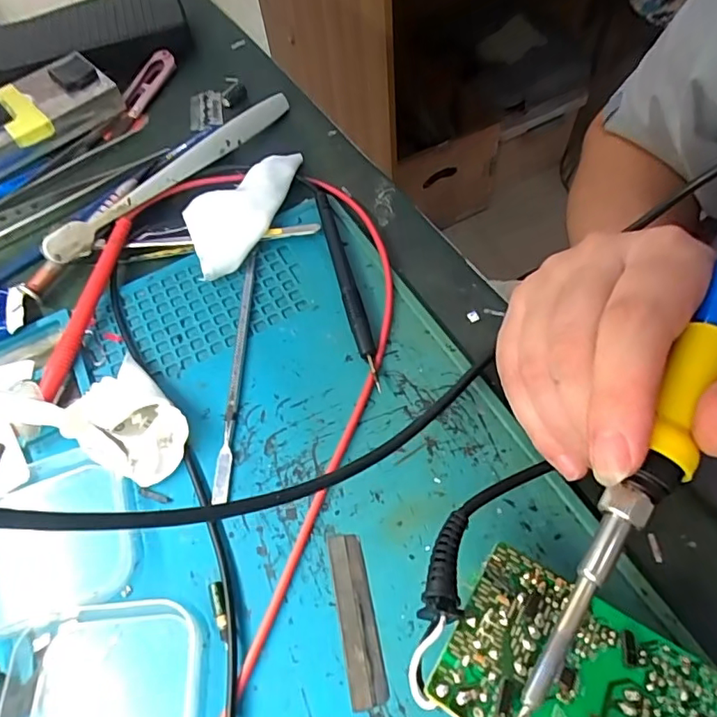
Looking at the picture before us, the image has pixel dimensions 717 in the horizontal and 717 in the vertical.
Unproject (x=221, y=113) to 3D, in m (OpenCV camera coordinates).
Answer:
(-0.097, -0.172, 0.372)

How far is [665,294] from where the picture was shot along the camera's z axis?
159 millimetres

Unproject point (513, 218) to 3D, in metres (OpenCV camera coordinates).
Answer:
(0.414, -0.376, 1.430)

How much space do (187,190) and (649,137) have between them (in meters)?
0.288

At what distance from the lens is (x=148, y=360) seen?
0.268 m

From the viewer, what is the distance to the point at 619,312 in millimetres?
160

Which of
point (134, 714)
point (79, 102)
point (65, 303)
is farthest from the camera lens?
point (79, 102)

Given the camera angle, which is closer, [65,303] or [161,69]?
[65,303]

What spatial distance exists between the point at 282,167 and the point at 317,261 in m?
0.074

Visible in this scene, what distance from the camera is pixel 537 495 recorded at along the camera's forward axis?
0.217m

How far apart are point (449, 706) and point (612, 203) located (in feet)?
1.013

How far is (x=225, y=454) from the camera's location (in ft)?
0.764

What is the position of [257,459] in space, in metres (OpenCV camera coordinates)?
(-0.044, 0.044, 0.236)

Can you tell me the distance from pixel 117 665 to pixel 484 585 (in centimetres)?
13.7

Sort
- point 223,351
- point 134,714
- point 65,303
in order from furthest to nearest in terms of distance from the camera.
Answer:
point 65,303 > point 223,351 > point 134,714

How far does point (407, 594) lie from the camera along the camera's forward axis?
204 millimetres

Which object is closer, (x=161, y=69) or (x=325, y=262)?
(x=325, y=262)

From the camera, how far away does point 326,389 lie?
25.0cm

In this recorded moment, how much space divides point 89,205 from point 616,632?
347 mm

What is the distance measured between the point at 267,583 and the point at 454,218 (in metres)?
1.229

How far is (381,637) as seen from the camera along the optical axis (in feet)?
0.647

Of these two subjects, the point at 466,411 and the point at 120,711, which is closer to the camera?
the point at 120,711

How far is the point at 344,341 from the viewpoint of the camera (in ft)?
0.865
